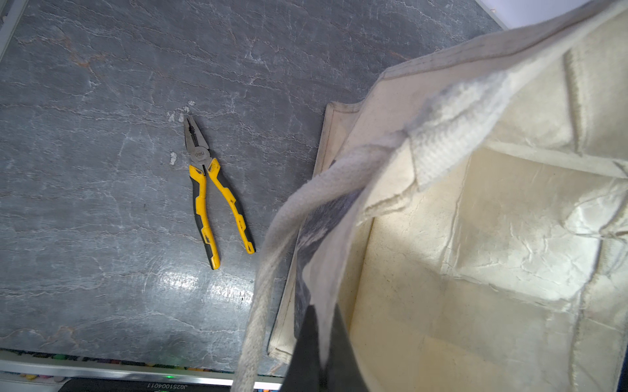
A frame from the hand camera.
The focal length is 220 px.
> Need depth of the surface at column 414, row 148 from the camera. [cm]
7.2 cm
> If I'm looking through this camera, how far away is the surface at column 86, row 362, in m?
0.255 m
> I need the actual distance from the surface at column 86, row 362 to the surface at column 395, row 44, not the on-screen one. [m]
0.595 m
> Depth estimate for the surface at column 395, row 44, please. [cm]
37.4 cm
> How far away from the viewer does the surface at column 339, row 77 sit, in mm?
340 mm
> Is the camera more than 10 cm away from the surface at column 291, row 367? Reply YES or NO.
NO
